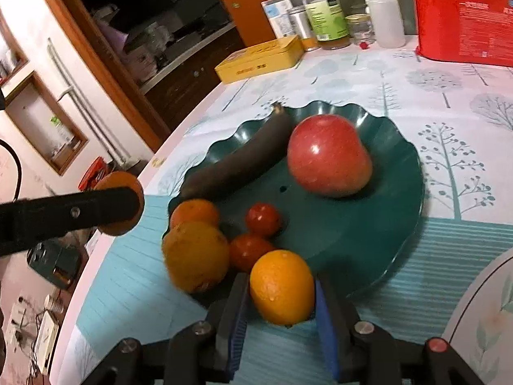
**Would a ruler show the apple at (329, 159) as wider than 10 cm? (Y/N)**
N.

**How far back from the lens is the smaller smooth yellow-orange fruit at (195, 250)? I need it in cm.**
15.5 cm.

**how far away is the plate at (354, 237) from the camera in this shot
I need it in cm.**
17.6 cm.

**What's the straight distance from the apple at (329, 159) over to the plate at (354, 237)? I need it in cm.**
5.9 cm.

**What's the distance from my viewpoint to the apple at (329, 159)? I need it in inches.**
6.3 in.

